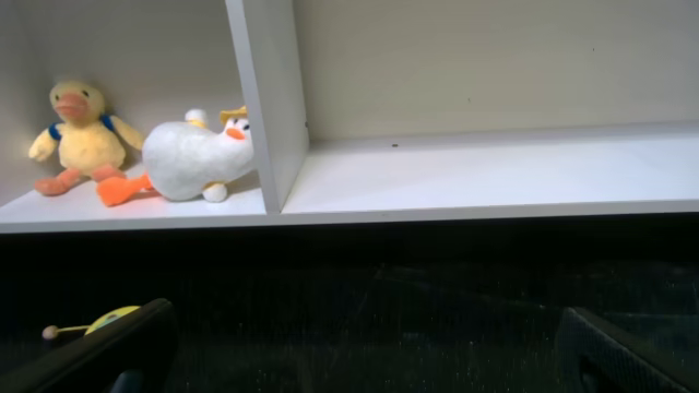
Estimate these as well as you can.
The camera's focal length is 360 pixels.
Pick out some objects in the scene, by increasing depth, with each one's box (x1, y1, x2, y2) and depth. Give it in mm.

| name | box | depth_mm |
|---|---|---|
| white duck plush toy | [97, 107, 253, 206] | 330 |
| yellow duck plush toy | [28, 81, 144, 195] | 408 |

